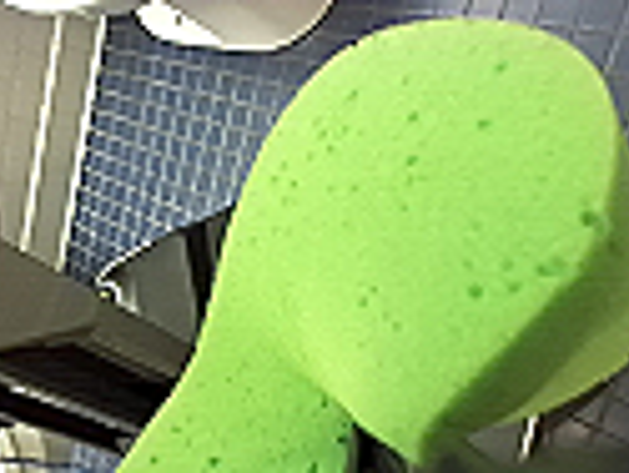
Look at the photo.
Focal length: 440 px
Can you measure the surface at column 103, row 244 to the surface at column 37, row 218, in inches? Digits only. 7.7
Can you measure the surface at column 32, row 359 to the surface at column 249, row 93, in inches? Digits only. 29.3
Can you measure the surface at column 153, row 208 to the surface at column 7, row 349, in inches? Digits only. 33.6
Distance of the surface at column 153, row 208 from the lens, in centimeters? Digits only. 107.6
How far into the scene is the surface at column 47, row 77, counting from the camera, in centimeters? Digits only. 111.5
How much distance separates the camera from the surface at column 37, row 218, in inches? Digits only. 46.8
